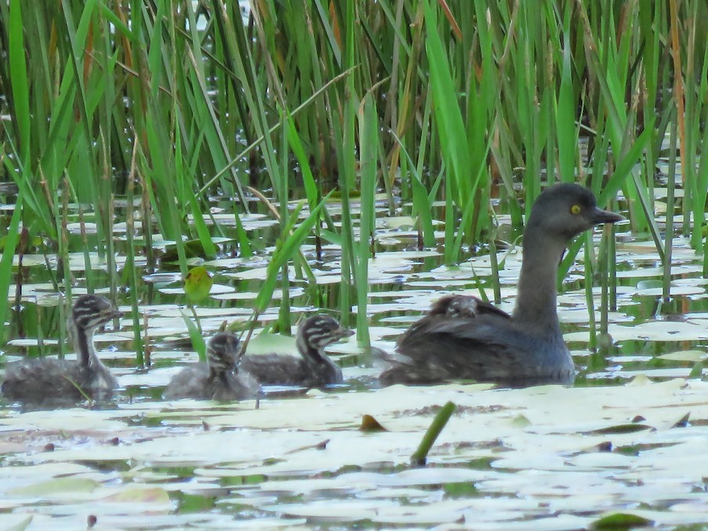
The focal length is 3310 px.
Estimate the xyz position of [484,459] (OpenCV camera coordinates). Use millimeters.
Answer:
(295, 439, 7507)

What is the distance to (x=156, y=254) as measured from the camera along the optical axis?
15.5 m

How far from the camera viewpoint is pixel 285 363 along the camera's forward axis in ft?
35.5

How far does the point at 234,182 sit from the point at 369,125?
5200 mm

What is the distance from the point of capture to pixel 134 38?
1066 cm

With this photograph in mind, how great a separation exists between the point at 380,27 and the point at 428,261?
154 inches

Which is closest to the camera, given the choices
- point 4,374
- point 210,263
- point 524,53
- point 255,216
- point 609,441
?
point 609,441

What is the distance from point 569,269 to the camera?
48.5 feet

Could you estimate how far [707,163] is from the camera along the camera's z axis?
519 inches

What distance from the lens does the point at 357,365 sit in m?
11.3

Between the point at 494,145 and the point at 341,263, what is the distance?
2.85 feet

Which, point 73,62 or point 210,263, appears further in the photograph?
point 210,263

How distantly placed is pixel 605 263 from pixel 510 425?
348 cm

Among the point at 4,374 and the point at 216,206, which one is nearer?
the point at 4,374

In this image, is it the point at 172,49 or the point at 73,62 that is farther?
the point at 172,49

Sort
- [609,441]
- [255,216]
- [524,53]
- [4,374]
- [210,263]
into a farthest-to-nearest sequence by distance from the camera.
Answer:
[255,216], [210,263], [524,53], [4,374], [609,441]

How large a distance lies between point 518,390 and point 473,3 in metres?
6.80

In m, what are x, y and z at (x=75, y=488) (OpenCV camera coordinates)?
(-0.59, 0.47, 6.99)

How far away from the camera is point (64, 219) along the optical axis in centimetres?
1146

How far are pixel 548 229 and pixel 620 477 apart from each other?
4.81 meters

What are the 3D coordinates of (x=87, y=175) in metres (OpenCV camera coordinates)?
(-1.19, -0.40, 14.75)

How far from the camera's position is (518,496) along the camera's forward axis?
6.70 metres

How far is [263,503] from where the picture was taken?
22.1 ft
